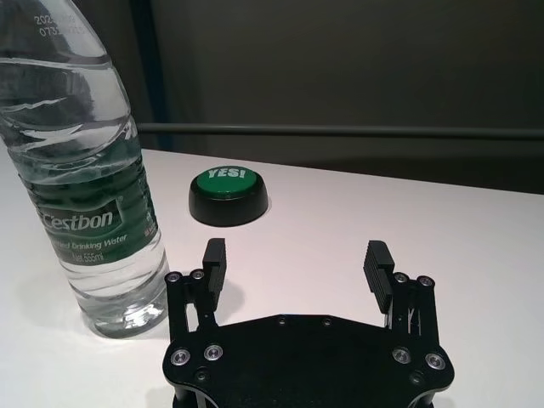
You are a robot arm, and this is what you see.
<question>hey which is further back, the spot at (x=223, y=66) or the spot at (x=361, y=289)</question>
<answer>the spot at (x=223, y=66)</answer>
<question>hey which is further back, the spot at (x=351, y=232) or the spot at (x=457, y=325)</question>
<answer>the spot at (x=351, y=232)</answer>
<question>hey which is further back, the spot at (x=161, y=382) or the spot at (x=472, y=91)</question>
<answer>the spot at (x=472, y=91)</answer>
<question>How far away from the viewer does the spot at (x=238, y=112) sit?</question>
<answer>approximately 36.6 inches</answer>
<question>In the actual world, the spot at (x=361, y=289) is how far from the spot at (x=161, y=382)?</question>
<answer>approximately 6.3 inches</answer>
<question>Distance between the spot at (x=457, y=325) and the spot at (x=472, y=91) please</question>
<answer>approximately 30.2 inches</answer>
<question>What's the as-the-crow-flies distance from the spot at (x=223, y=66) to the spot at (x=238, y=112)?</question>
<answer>approximately 4.9 inches</answer>
